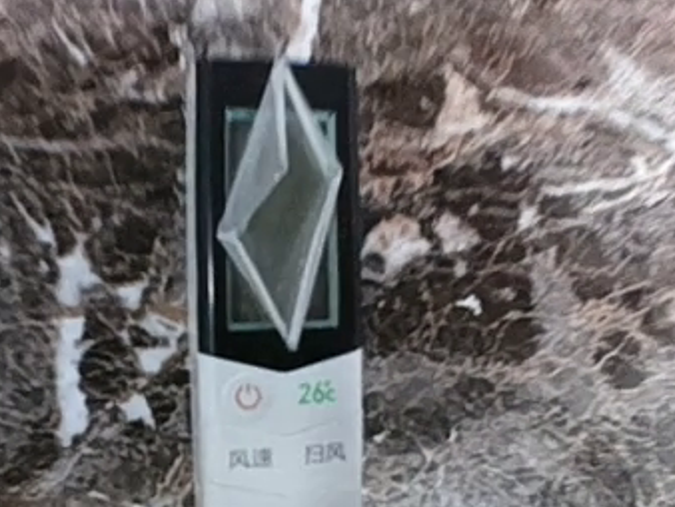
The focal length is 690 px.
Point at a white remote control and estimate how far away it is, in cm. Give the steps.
Location: (272, 190)
Edges: (194, 437), (362, 435)
Apparent size = √((362 - 194)² + (437 - 435)²) = 168 px
Actual size ≈ 2.9 cm
Distance = focal length × actual size / apparent size = 690 × 2.9 / 168 = 11.9 cm
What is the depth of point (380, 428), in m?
0.15
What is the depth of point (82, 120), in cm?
12.8
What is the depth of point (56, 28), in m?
0.12
